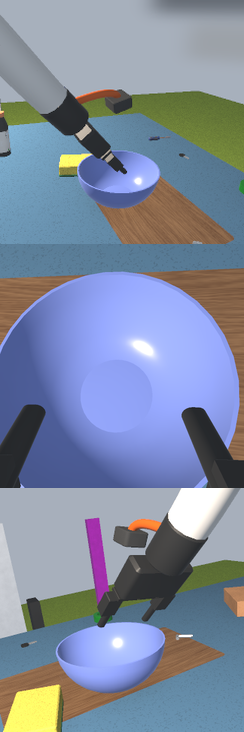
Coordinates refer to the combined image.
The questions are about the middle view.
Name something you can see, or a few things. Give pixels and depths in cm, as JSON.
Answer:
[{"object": "bowl", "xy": [113, 388], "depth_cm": 23.8}]

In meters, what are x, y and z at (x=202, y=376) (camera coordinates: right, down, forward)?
(0.068, 0.009, 0.194)

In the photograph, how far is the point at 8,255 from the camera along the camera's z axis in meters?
0.313

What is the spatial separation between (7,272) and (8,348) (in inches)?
6.83

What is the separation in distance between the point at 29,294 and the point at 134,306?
0.158 metres

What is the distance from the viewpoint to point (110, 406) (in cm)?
23.3

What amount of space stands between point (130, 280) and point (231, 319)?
122mm

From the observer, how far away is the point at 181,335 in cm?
20.5

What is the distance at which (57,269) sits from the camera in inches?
11.59

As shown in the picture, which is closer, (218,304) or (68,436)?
(68,436)

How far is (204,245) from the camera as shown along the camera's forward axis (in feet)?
0.894

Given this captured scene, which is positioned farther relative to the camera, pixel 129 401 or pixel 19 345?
pixel 129 401

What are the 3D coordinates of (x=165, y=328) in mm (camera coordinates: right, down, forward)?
(41, -35, 215)

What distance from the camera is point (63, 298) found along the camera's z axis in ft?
0.671

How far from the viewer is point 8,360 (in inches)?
7.68

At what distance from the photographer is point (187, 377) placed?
20.9 cm

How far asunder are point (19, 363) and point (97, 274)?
108mm
